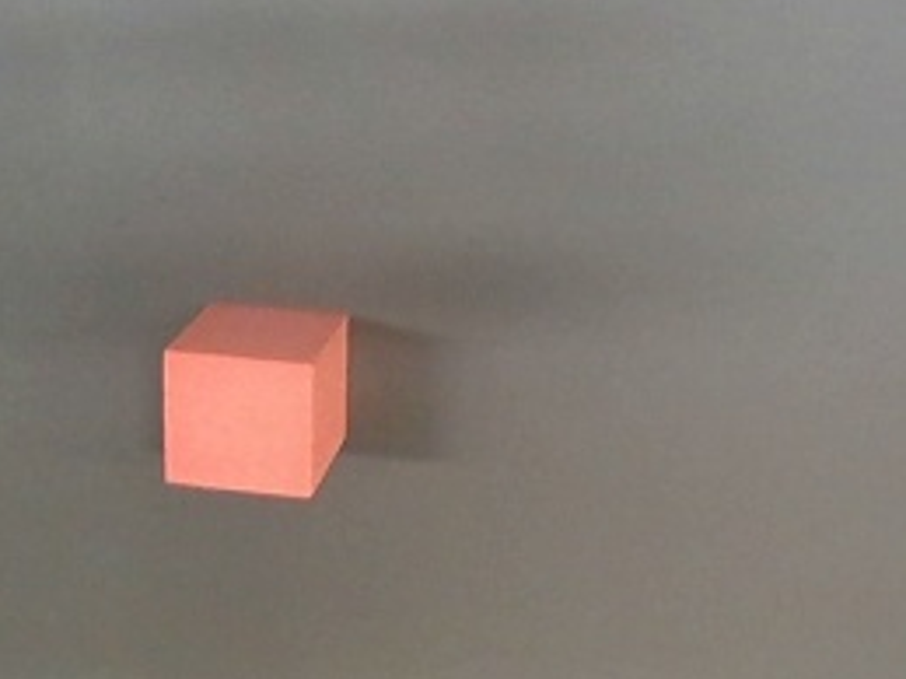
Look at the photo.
<question>Where along the depth axis is the orange block, counting from the camera (cm)? Return JSON.</question>
<answer>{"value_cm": 55.0}</answer>
<question>Width across the orange block, please. [cm] Return JSON.</question>
<answer>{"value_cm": 7.3}</answer>
